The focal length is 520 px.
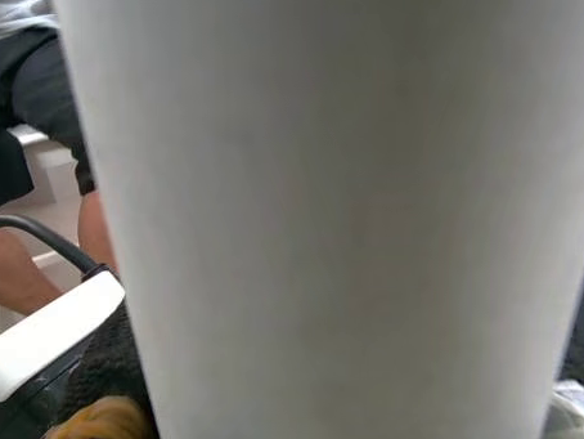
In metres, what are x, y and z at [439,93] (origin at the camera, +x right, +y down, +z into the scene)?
(0.011, -0.010, 0.040)

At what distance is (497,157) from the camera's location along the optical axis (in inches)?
1.70

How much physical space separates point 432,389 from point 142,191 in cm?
3.5

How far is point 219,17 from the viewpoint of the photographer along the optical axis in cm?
3.9

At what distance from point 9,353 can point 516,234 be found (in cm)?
10.6

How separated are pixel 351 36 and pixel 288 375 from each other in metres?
0.03

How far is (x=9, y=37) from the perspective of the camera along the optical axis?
82.3 cm

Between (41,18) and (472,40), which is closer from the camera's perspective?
(472,40)

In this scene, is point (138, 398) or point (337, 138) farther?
point (138, 398)

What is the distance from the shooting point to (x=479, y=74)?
40mm

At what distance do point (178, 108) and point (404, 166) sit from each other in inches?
0.76

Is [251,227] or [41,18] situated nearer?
[251,227]

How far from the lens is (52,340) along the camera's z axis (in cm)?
11.5

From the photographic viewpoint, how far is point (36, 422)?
110 millimetres

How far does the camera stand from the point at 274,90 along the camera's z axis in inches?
1.61

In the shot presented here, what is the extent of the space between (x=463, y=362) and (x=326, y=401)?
0.046ft

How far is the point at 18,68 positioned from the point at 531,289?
938 millimetres

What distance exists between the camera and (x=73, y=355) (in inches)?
4.62

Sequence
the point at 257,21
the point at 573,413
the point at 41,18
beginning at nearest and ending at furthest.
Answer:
the point at 257,21 → the point at 573,413 → the point at 41,18

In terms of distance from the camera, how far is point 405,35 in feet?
0.13

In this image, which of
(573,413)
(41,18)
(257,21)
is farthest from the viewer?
(41,18)

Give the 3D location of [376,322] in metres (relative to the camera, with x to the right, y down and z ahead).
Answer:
(0.008, 0.009, 0.049)

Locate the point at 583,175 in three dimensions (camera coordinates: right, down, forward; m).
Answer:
(0.026, -0.004, 0.048)
